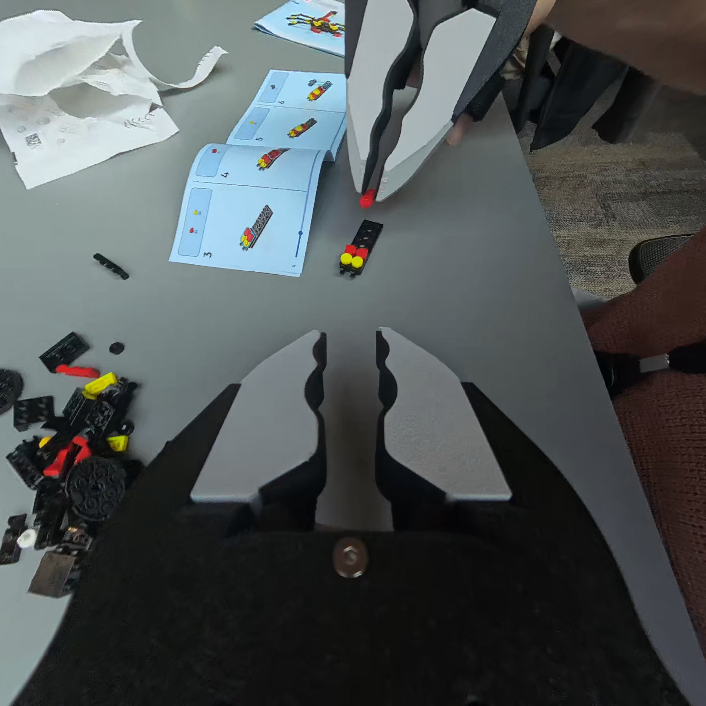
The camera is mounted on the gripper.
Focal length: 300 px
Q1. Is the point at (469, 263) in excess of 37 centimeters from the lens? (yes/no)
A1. No

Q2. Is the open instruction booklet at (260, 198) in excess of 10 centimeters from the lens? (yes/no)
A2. Yes

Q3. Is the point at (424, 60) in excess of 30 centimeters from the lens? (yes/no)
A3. No

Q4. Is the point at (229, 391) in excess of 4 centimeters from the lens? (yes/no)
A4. Yes

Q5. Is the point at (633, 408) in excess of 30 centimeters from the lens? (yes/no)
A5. No

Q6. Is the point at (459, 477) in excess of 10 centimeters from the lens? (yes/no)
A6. No

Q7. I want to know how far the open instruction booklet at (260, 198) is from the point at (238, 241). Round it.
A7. 4 centimeters

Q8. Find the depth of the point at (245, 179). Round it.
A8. 23 centimeters

